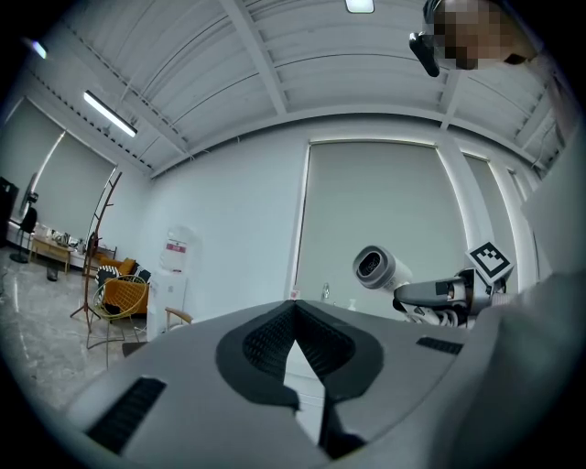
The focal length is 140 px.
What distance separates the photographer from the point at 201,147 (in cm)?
171.3

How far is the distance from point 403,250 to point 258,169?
1.525m

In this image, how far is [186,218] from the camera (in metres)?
1.486

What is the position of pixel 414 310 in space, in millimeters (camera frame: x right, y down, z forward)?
(176, 111, 148)

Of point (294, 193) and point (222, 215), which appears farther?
point (222, 215)

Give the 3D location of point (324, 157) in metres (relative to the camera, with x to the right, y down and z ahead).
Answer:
(0.334, -0.833, 1.360)

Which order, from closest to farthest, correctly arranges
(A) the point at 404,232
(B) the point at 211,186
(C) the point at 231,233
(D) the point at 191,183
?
(A) the point at 404,232 → (C) the point at 231,233 → (B) the point at 211,186 → (D) the point at 191,183

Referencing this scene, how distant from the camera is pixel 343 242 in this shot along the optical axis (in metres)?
1.055

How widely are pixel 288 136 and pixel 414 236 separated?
5.315ft

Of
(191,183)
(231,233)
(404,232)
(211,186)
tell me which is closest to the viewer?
(404,232)

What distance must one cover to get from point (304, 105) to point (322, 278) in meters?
1.788

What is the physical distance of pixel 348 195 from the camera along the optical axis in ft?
3.802

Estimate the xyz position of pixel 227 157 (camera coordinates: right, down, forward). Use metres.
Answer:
(-0.888, -1.041, 1.621)

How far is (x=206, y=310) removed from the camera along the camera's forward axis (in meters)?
1.024

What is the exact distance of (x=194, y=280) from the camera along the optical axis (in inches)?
45.52

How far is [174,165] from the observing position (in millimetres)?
2163

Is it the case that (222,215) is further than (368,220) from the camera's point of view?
Yes

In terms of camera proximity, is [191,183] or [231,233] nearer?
[231,233]

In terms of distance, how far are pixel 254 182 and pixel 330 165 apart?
79.9cm

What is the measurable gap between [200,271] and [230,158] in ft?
4.697

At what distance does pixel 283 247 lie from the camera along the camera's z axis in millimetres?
1002

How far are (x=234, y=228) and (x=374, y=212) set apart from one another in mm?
1223

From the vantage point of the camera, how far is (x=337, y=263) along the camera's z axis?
3.352 feet
